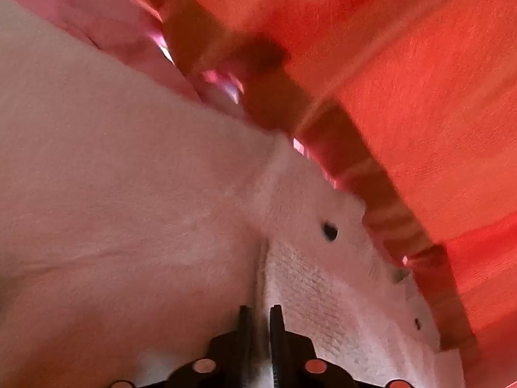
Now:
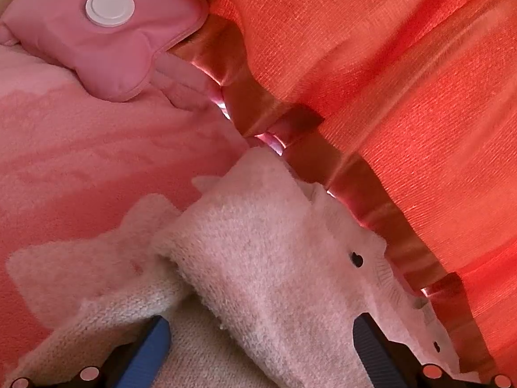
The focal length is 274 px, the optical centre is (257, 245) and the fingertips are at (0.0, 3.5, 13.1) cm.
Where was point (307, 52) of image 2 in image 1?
out of view
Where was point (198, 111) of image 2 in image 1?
[129, 49]
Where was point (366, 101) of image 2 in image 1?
[348, 34]
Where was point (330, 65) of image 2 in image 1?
out of view
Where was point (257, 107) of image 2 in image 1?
[202, 38]
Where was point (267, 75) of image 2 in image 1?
out of view
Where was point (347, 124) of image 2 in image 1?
[322, 62]
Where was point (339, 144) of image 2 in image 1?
[310, 85]
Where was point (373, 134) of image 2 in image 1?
[355, 75]
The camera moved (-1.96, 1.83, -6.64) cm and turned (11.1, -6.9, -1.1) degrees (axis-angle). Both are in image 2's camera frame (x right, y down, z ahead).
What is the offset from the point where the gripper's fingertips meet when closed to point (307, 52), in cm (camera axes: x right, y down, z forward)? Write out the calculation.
Same point in image 1: out of view, so can't triangulate
Estimated depth ≈ 23.2 cm
Right of the camera ≈ 5.2 cm
Down from the camera ≈ -20.2 cm
Offset = (right, down, depth) − fingertips = (5.2, -20.2, 23.2) − (0.0, 3.5, 13.1) = (5.2, -23.7, 10.1) cm
Between the fingers? no
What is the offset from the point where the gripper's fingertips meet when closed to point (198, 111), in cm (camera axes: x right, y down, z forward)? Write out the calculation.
Same point in image 1: (129, 49)
Lens distortion: too large to triangulate
Estimated depth ≈ 28.0 cm
Right of the camera ≈ -6.7 cm
Down from the camera ≈ -15.3 cm
Offset = (right, down, depth) − fingertips = (-6.7, -15.3, 28.0) − (0.0, 3.5, 13.1) = (-6.7, -18.8, 14.9) cm
Between the fingers? no
